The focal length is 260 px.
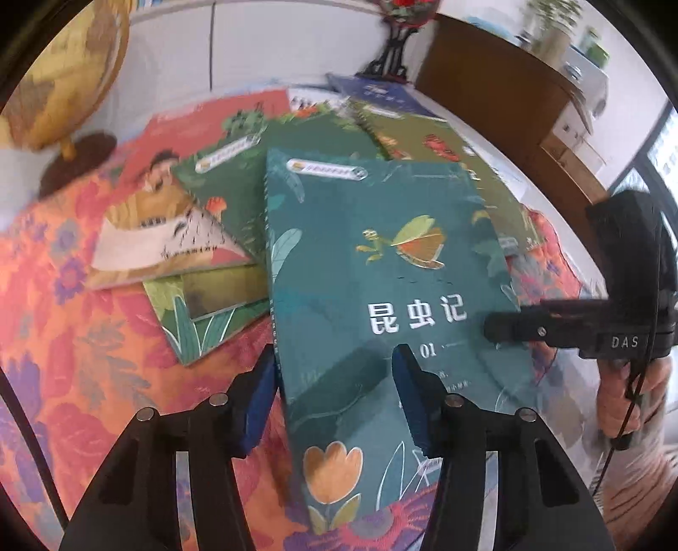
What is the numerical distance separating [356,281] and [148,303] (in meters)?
0.128

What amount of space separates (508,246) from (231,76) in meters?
0.484

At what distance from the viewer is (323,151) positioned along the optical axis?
7.40 inches

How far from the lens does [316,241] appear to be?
0.139 metres

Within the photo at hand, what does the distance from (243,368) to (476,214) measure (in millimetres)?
190

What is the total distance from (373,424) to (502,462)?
2.44 inches

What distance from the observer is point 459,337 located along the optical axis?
13.2cm

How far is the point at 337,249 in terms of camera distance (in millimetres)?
140

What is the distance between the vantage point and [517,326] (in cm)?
12.4

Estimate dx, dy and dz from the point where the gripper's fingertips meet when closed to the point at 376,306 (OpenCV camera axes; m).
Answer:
(0.021, -0.023, 0.001)

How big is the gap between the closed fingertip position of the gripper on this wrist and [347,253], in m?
0.051

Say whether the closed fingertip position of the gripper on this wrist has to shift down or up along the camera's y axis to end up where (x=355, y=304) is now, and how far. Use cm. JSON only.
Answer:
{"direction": "up", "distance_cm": 2.4}

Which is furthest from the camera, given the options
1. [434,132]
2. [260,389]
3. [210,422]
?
[434,132]

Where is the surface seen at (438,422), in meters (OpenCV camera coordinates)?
(0.031, 0.042, 0.066)

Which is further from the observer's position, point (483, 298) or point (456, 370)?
point (483, 298)

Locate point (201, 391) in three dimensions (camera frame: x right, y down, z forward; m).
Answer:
(-0.071, 0.058, 0.116)

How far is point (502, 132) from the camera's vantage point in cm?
42.3

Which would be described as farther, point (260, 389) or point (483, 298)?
point (483, 298)

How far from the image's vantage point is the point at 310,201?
149 mm

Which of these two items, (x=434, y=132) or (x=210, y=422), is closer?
(x=210, y=422)

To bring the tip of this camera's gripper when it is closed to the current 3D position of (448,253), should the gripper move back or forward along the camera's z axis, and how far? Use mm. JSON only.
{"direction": "forward", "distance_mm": 24}

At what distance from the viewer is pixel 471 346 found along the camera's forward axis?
0.130 metres

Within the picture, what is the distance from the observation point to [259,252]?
139 millimetres

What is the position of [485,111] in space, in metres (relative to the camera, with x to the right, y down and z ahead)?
(0.344, -0.392, 0.429)

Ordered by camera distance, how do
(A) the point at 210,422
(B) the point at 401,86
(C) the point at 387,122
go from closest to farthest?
(A) the point at 210,422, (C) the point at 387,122, (B) the point at 401,86

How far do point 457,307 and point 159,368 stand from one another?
0.572 ft

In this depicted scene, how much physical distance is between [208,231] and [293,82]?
0.400m
